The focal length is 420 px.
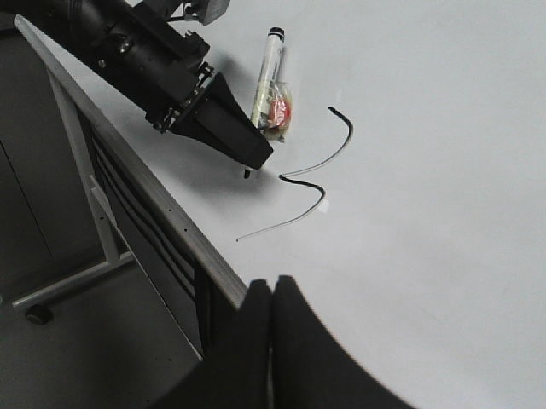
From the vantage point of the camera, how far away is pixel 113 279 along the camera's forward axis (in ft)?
4.38

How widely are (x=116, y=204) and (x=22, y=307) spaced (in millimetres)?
676

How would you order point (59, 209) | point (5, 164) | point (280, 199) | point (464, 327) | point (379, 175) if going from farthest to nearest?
1. point (59, 209)
2. point (5, 164)
3. point (280, 199)
4. point (379, 175)
5. point (464, 327)

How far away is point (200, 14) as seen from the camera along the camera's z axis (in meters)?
0.33

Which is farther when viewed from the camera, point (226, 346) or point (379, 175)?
point (379, 175)

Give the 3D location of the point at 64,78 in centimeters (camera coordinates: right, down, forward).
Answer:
(-30.5, -16.8, 60.6)

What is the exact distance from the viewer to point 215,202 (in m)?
0.39

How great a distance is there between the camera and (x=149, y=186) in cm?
44.8

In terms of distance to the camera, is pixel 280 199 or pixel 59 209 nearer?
pixel 280 199

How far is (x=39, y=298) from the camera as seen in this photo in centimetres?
122.2

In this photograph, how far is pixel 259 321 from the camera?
8.8 cm

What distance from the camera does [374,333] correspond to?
0.28 m

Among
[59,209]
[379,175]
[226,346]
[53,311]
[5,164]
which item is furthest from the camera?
[53,311]

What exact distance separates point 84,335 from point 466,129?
47.92 inches

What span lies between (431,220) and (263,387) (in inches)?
9.49

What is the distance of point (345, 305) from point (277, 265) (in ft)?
0.21

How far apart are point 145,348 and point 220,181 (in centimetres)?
94.7

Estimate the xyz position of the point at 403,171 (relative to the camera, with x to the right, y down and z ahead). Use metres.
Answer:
(0.091, -0.017, 0.300)

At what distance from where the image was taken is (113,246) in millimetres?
1243

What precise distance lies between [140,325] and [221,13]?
1.08 metres

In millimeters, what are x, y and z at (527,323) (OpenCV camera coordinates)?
(143, 73, 241)

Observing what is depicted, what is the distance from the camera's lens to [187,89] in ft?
0.93

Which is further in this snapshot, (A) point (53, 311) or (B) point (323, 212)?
(A) point (53, 311)
